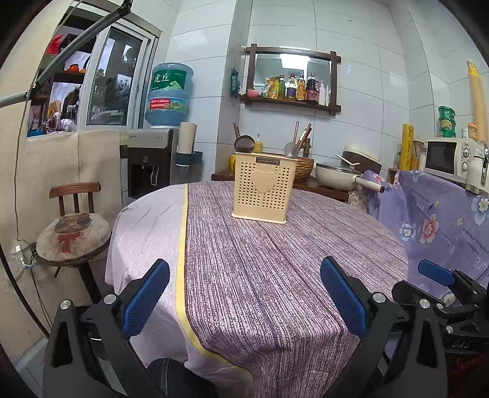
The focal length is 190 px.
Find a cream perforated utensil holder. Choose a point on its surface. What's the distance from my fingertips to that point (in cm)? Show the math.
Where the fingertips would meet: pixel (244, 254), depth ≈ 13.1 cm
Cream perforated utensil holder: pixel (263, 177), depth ≈ 41.0 cm
Forward = object depth − fingertip depth = 41.0 − 13.1 = 27.9 cm
Right of the fingertips ≈ 4.2 cm
Down from the fingertips ≈ -9.6 cm
Total distance = √(forward² + right² + down²) = √(27.9² + 4.2² + (-9.6)²) = 29.8 cm
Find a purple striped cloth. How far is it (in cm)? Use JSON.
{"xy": [259, 304], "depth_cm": 19.5}
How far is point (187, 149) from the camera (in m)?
0.907
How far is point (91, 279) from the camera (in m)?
0.502
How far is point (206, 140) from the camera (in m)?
1.084
